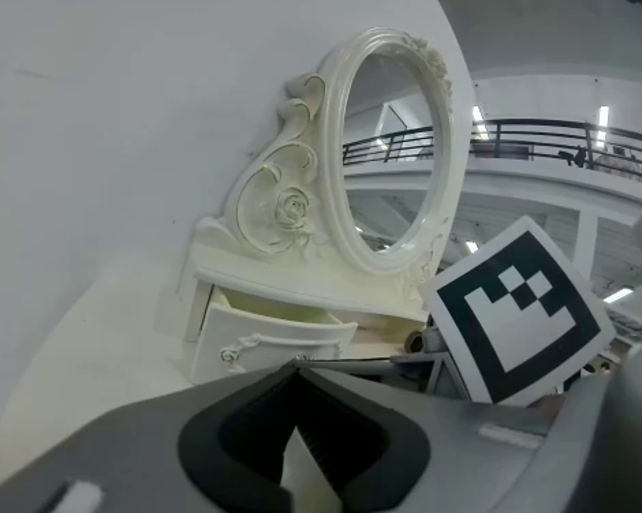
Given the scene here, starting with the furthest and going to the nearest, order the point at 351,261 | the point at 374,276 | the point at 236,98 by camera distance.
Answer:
the point at 374,276, the point at 351,261, the point at 236,98

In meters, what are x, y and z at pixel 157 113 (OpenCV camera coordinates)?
(-0.220, -0.207, 0.203)

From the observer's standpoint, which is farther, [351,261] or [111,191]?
[351,261]

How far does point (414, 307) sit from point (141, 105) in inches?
33.15

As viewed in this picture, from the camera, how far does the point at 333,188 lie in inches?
14.03

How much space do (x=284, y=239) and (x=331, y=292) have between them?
6.35 inches

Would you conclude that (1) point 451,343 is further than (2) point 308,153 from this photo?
No

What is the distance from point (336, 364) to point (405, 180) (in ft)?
12.27

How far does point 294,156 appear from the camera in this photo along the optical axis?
0.31 metres

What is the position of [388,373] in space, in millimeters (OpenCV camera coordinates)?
(38, 62, 99)

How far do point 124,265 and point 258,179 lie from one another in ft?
0.77

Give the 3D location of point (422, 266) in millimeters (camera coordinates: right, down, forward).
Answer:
(333, 31, 649)

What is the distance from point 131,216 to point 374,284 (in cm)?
51.3

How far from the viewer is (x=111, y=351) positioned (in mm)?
188

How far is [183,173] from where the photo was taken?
0.25 m

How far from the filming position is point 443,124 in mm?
589

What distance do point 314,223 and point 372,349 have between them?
285mm

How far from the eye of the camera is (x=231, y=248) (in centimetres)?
28.5

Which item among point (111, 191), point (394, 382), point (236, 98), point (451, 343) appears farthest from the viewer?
point (236, 98)

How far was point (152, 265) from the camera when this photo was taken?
23.9cm

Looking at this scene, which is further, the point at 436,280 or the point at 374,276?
the point at 374,276

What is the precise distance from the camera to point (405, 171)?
321.4 centimetres

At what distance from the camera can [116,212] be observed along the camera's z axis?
0.20 metres
